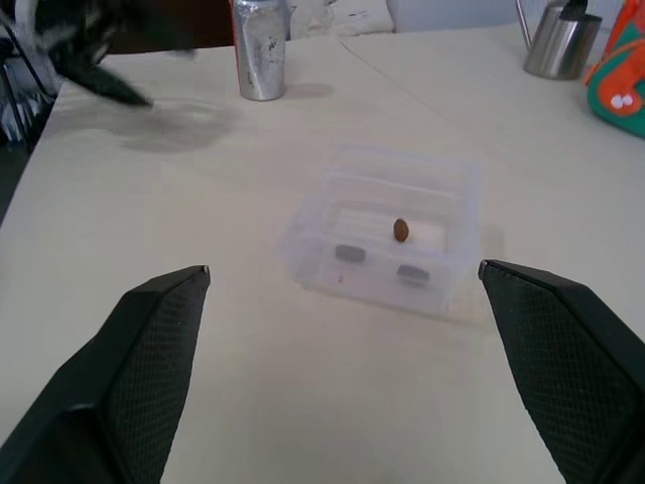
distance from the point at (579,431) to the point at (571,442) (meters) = 0.003
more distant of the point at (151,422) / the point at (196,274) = point at (196,274)
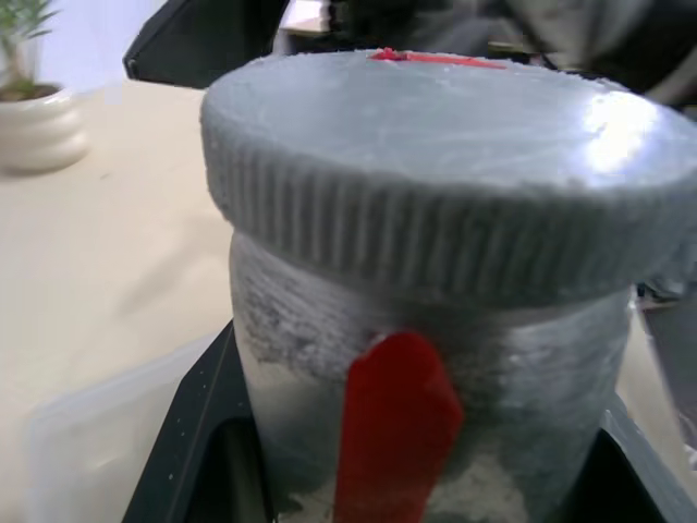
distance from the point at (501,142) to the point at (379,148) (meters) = 0.016
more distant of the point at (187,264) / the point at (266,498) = point at (187,264)
